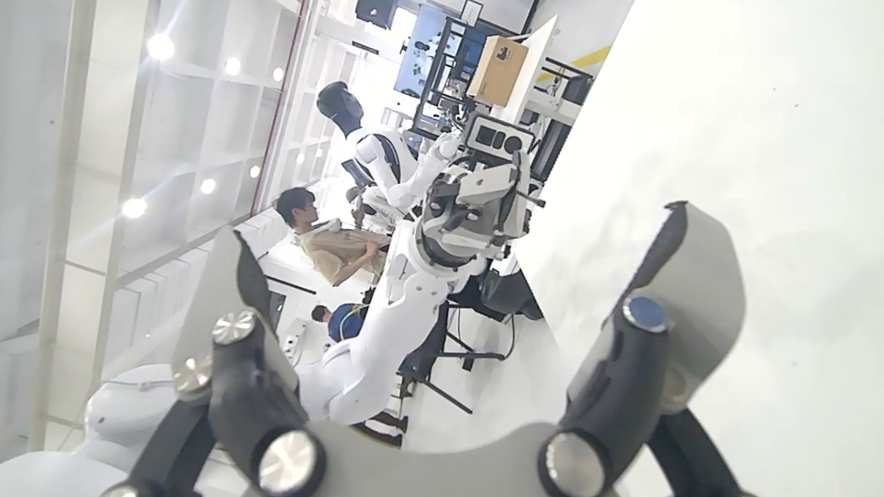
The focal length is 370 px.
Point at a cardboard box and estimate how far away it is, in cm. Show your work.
Pixel: (502, 55)
Endpoints: (486, 102), (509, 39)
Size in pixels = sqrt((509 - 486)**2 + (102 - 39)**2) = 67 px
True size ~ 33.1 cm
Distance = focal length * true size / size in pixels = 370 * 33.1 / 67 = 182.8 cm
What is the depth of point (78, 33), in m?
2.830
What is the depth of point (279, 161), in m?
5.346
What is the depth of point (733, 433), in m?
0.204
